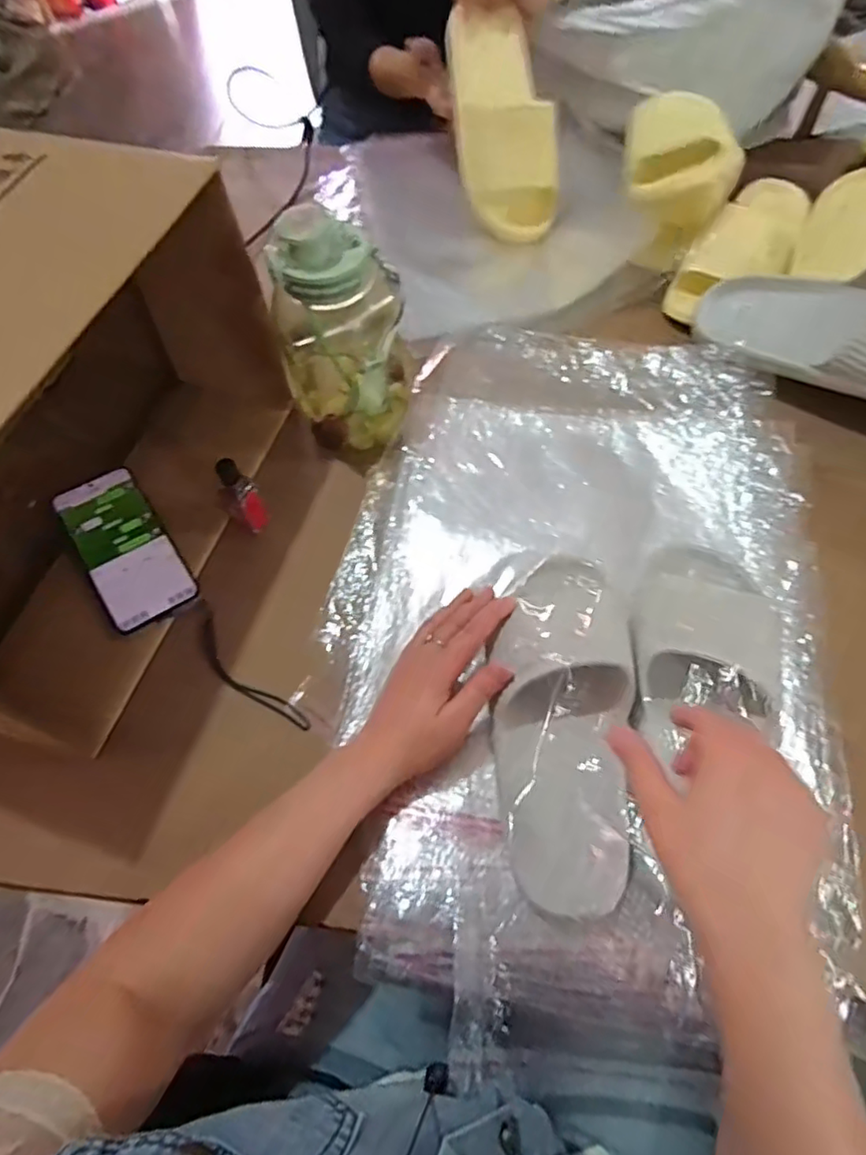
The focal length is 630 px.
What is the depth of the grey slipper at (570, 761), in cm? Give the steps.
Opposite edges: (561, 556), (570, 920)
True size across the line of sight ≈ 26.1 cm
Size in the image = sqrt((570 - 561)^2 + (920 - 556)^2) = 364 px
Distance = focal length * true size / size in the image = 630 * 26.1 / 364 = 45.2 cm
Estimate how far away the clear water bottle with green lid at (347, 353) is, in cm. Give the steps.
Opposite edges: (323, 206), (359, 468)
True size across the line of sight ≈ 23.3 cm
Size in the image = sqrt((359 - 323)^2 + (468 - 206)^2) = 264 px
Distance = focal length * true size / size in the image = 630 * 23.3 / 264 = 55.6 cm
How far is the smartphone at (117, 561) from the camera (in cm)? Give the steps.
Opposite edges: (93, 479), (162, 618)
True size across the line of sight ≈ 13.9 cm
Size in the image = sqrt((162 - 93)^2 + (618 - 479)^2) = 155 px
Distance = focal length * true size / size in the image = 630 * 13.9 / 155 = 56.5 cm
